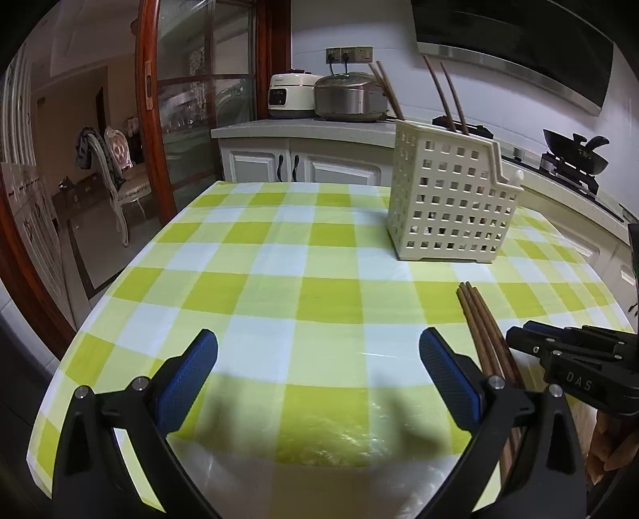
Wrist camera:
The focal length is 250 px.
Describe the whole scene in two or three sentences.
This is a kitchen with a table covered by a green and white checked cloth, on which a pale perforated basket and some brown sticks are resting. Behind it are white cabinets with a counter holding cooking appliances, and a black pan sits on a stove to the right. Black gripper jaws reach in from the bottom, and a doorway on the left shows another room with a chair.

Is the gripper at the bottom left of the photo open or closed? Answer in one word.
Open

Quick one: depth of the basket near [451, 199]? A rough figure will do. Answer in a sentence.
The basket near [451, 199] appears at a camera distance of 22 centimeters.

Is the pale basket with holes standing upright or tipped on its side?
Standing upright

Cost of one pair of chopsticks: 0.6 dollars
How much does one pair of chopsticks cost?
One pair of chopsticks costs 0.6 dollars.

